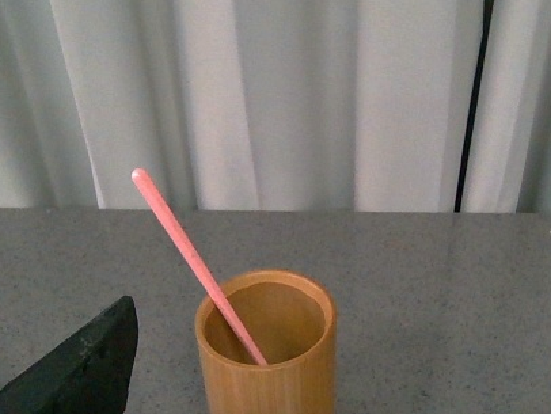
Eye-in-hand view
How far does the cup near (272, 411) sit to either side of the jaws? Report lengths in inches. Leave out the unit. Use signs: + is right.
-1.0
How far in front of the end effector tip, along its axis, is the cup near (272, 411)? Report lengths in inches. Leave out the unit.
4.6
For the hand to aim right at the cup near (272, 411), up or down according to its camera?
down
